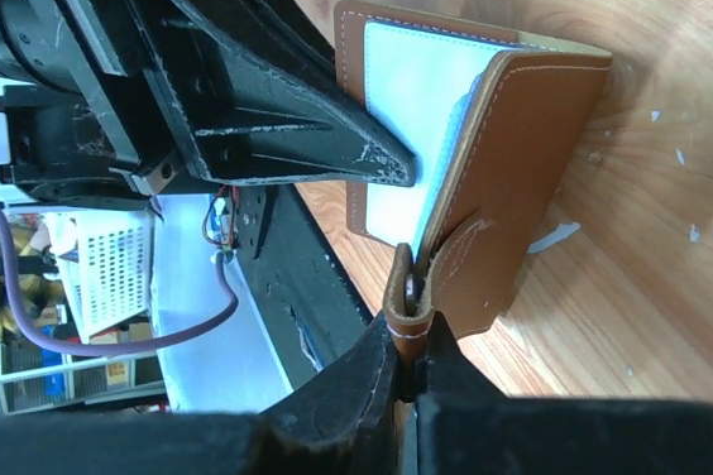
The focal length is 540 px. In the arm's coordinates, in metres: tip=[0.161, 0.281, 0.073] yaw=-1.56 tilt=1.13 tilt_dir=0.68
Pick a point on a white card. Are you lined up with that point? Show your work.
White card: pixel (424, 65)
Spot straight below the gripper: (560, 293)
Gap right in the image ≈ -0.020 m
Gap up in the image ≈ 0.074 m
Image right, in the arm's axes = (cos(yaw), sin(yaw)) = (cos(-1.56), sin(-1.56)) = (0.011, -1.000)
Image up, in the arm's axes = (-sin(yaw), cos(yaw)) = (1.000, 0.011)
Move = gap right × image right + gap up × image up = -0.020 × (0.011, -1.000) + 0.074 × (1.000, 0.011) = (0.074, 0.021) m
Goal = tip + move = (0.161, 0.281) + (0.074, 0.021) = (0.235, 0.302) m
Length of the move = √(0.074² + 0.021²) = 0.077 m
Lined up (within 0.02 m)? 0.077 ≥ 0.02, so no
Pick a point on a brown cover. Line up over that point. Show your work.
Brown cover: pixel (542, 80)
Spot straight below the gripper: (560, 293)
Gap right in the image ≈ 0.028 m, after correcting for the viewing angle (in raw pixels, the point is left of the landing spot)
Gap up in the image ≈ 0.061 m
Image right, in the arm's axes = (cos(yaw), sin(yaw)) = (cos(-1.56), sin(-1.56)) = (0.011, -1.000)
Image up, in the arm's axes = (-sin(yaw), cos(yaw)) = (1.000, 0.011)
Move = gap right × image right + gap up × image up = 0.028 × (0.011, -1.000) + 0.061 × (1.000, 0.011) = (0.061, -0.027) m
Goal = tip + move = (0.161, 0.281) + (0.061, -0.027) = (0.222, 0.254) m
Length of the move = √(0.061² + (-0.027)²) = 0.067 m
Lined up before moving (within 0.02 m)? 0.067 ≥ 0.02, so no
